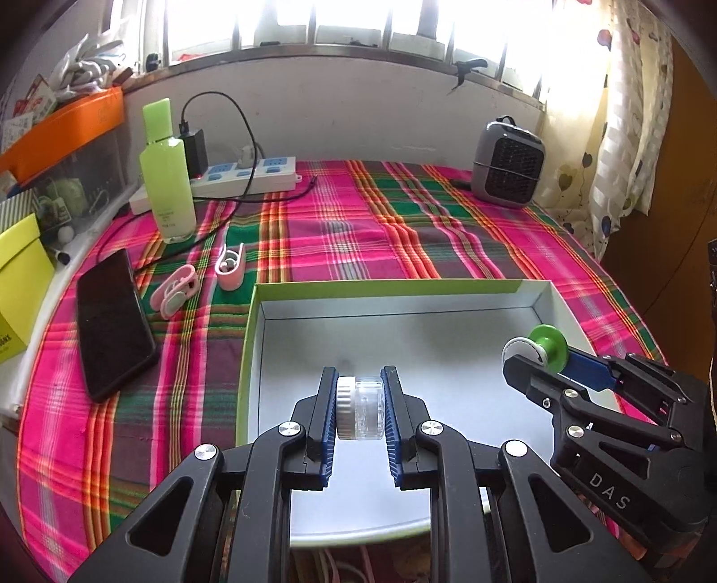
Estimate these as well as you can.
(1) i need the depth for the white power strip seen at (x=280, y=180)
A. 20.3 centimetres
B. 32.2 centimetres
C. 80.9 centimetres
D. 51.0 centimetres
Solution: B
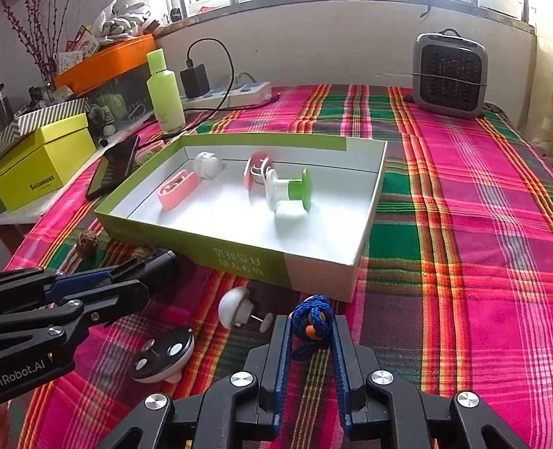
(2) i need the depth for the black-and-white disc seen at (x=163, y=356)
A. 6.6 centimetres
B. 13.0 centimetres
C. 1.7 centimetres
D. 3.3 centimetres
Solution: B
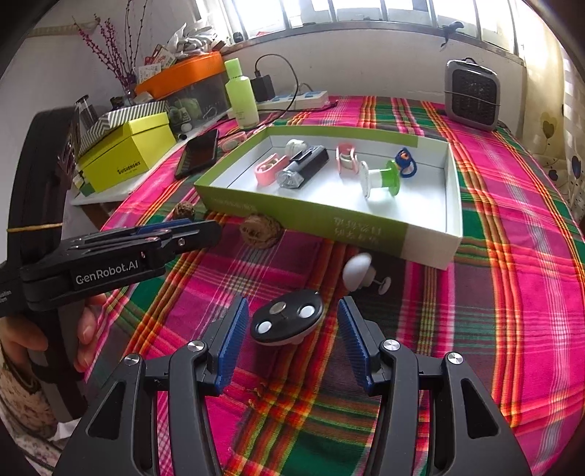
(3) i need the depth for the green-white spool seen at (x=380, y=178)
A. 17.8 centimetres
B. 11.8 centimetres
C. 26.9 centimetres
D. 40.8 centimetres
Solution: A
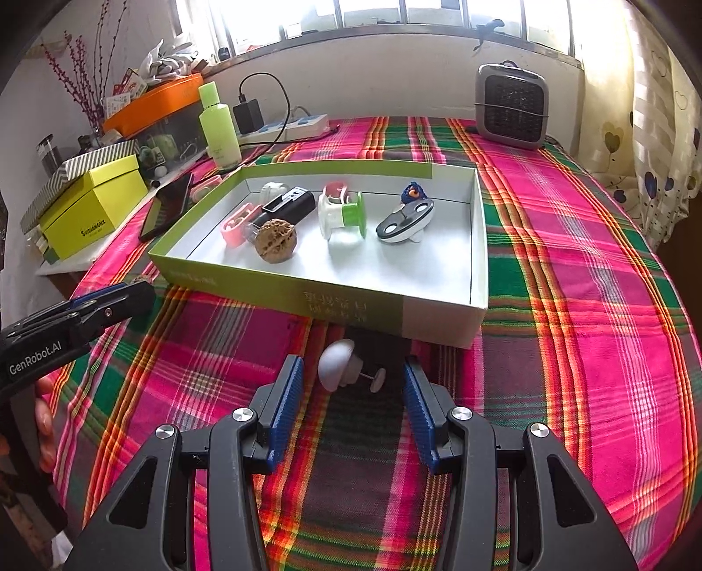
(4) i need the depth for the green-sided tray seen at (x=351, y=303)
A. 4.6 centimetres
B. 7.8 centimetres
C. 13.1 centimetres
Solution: C
